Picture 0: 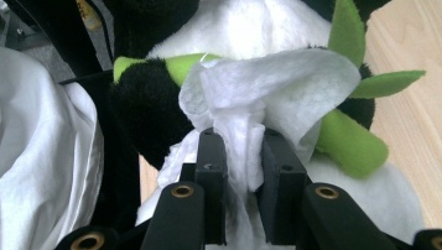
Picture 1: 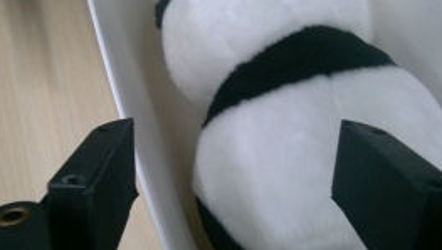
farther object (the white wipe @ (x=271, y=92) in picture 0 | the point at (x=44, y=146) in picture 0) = point at (x=44, y=146) in picture 0
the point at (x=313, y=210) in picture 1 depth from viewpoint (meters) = 0.161
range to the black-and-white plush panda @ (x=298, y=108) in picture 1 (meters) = 0.176
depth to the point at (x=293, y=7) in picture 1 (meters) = 0.205
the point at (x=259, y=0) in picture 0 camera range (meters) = 0.142
